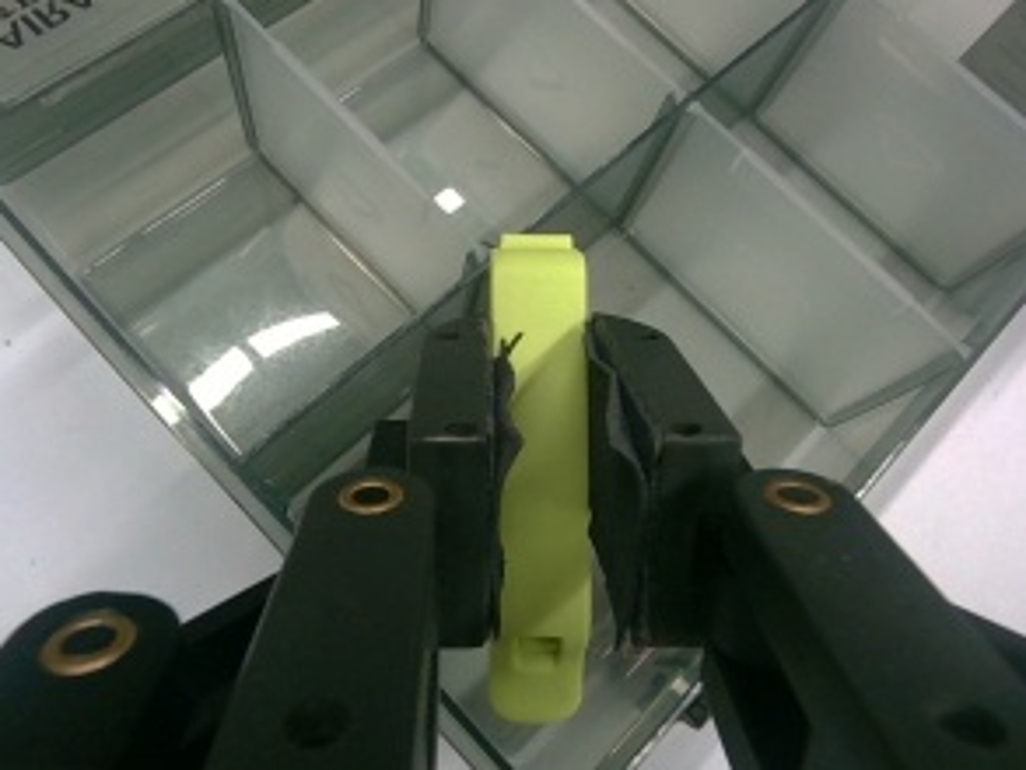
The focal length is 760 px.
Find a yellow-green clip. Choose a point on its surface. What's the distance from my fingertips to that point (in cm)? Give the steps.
Where the fingertips would meet: pixel (520, 380), depth ≈ 10.8 cm
Yellow-green clip: pixel (541, 502), depth ≈ 9.3 cm
Forward = object depth − fingertip depth = 9.3 − 10.8 = -1.5 cm
Right of the fingertips ≈ 0.2 cm
Down from the fingertips ≈ 1.5 cm
Distance = √(forward² + right² + down²) = √((-1.5)² + 0.2² + 1.5²) = 2.1 cm
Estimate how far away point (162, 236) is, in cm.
15.2
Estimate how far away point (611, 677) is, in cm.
14.0
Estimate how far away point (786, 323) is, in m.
0.150
